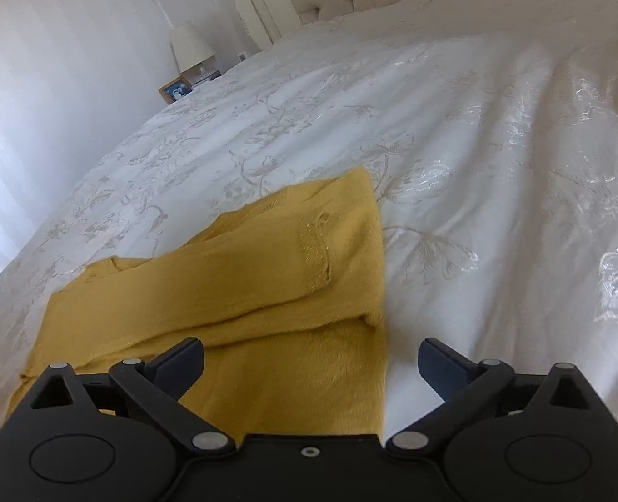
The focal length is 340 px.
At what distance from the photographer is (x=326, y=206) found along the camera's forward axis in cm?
25.3

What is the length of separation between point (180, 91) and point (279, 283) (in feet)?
5.404

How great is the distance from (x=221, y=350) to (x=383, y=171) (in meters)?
0.194

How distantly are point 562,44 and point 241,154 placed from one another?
0.479 metres

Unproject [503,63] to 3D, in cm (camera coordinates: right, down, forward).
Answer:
(24.0, -23.6, 32.6)

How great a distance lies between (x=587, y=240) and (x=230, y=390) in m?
0.216

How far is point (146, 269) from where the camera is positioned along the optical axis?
30.5 centimetres

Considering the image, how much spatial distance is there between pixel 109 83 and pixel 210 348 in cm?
164.5

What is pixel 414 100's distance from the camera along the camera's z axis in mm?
346

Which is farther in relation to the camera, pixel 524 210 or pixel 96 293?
pixel 96 293

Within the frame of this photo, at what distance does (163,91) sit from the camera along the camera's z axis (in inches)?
58.23

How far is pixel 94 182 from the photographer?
651mm

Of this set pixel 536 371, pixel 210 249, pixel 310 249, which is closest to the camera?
pixel 536 371

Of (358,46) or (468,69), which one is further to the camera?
(358,46)

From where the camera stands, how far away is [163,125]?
2.414ft

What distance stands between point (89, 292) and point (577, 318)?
0.427m

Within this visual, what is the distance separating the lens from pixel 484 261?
0.176 metres

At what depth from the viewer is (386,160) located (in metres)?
0.290

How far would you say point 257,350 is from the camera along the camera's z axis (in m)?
0.181

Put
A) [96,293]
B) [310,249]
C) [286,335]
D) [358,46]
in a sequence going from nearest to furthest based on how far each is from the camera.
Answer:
[286,335] → [310,249] → [96,293] → [358,46]

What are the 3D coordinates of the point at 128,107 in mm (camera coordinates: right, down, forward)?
(-871, -705, 1381)

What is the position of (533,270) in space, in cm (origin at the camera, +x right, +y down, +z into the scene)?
(11.9, 0.9, 15.2)

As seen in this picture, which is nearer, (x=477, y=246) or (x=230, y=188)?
(x=477, y=246)
